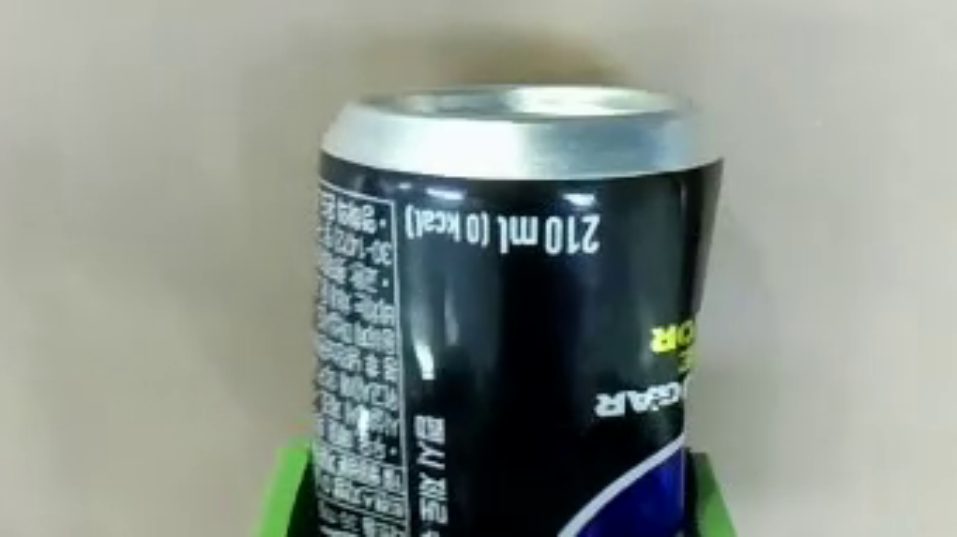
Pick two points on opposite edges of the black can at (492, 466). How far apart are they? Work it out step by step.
True size ≈ 4.8 cm
Opposite edges: (315, 457), (686, 476)
Size in the image = √((686 - 315)² + (476 - 457)²) = 371 px
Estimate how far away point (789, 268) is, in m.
0.163
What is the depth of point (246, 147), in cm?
15.9
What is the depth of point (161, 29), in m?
0.154
